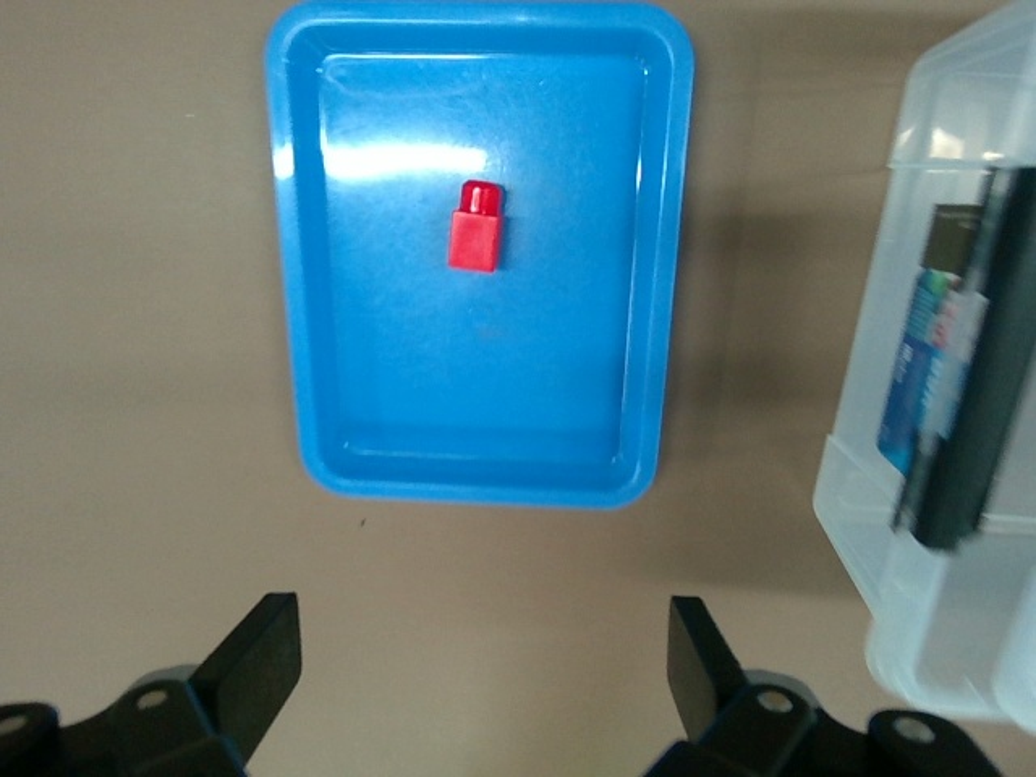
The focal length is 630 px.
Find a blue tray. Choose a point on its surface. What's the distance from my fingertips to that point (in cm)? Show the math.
Where the fingertips would meet: at (483, 632), depth ~ 16.4 cm
Blue tray: at (481, 484), depth ~ 47.3 cm
Forward = object depth - fingertip depth = 47.3 - 16.4 = 30.9 cm
Right of the fingertips ~ -2.1 cm
Down from the fingertips ~ 0.5 cm
Distance = sqrt(forward**2 + right**2 + down**2) = sqrt(30.9**2 + (-2.1)**2 + 0.5**2) = 31.0 cm
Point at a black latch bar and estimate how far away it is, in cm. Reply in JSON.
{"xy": [972, 405], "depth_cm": 28.7}
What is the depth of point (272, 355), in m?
0.476
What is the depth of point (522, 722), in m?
0.575
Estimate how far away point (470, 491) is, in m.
0.472
